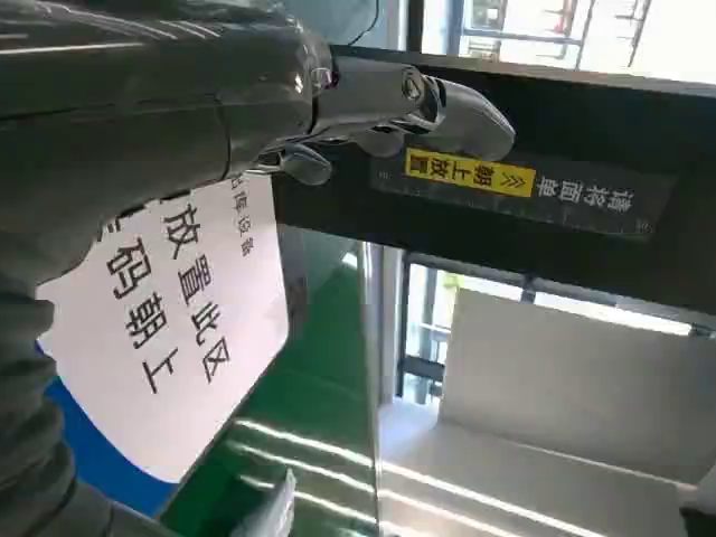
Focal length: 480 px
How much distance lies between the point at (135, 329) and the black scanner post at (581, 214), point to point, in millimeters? The 3D distance between the point at (135, 329) and the black scanner post at (581, 214) comes to 277 mm.
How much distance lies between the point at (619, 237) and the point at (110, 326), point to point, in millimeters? The 3D distance between the point at (619, 237) and the point at (110, 326) comes to 301 mm.
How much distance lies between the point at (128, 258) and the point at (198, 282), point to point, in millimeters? The 3D distance between the point at (128, 258) and the point at (198, 282) comes to 67 mm.
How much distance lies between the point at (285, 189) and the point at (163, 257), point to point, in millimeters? The 3D distance between the point at (285, 189) and the point at (163, 257) comes to 122 mm.
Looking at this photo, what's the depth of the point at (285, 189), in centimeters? The camera sees the point at (285, 189) at a depth of 38.3 cm.
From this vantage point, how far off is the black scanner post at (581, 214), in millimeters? Measured from the camera, the black scanner post at (581, 214) is 295 mm away.
